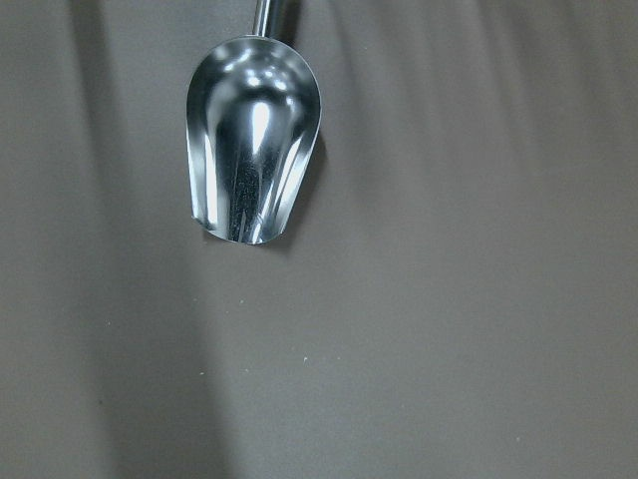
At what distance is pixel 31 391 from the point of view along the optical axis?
350mm

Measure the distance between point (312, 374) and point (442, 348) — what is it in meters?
0.108

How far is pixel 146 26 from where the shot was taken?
0.371 meters

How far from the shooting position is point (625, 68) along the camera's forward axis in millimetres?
400

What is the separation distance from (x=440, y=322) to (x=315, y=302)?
0.104 meters

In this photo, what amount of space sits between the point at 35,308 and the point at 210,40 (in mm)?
253

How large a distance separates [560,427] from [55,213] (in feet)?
1.456

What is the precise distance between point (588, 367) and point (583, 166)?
0.171 m

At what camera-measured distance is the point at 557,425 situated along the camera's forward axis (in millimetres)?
380

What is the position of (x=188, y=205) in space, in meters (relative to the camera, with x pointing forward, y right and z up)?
(0.366, -0.104, 0.026)

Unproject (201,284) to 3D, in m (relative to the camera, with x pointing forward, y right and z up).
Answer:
(0.364, -0.093, -0.037)

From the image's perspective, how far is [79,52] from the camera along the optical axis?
0.366 meters

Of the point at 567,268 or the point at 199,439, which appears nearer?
the point at 199,439

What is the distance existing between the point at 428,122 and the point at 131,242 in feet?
0.854

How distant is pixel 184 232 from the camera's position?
365mm

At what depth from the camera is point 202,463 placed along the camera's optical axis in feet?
1.173

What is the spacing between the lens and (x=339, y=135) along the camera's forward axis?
1.240 feet

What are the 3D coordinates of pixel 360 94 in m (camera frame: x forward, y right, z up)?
(0.381, 0.034, 0.119)

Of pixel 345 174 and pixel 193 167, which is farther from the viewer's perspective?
pixel 345 174

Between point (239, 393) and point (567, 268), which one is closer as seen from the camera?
point (239, 393)

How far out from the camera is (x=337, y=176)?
376mm
